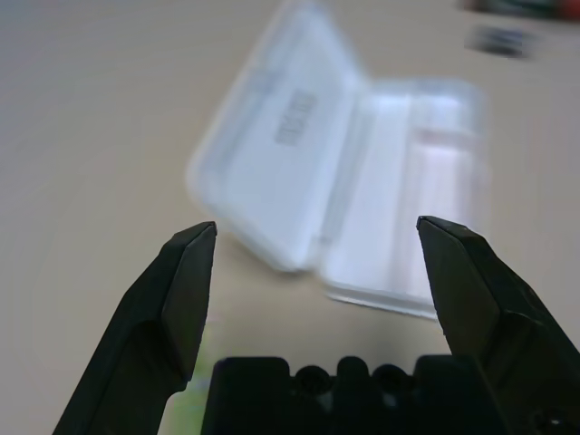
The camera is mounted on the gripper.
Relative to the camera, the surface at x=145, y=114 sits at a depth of 390 mm.
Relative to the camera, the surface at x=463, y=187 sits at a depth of 247 mm.
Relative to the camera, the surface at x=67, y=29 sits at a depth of 626 mm.
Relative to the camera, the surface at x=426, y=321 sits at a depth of 194 mm.
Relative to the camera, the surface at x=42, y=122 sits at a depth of 422 mm.
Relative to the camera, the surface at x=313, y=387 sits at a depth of 62 mm.
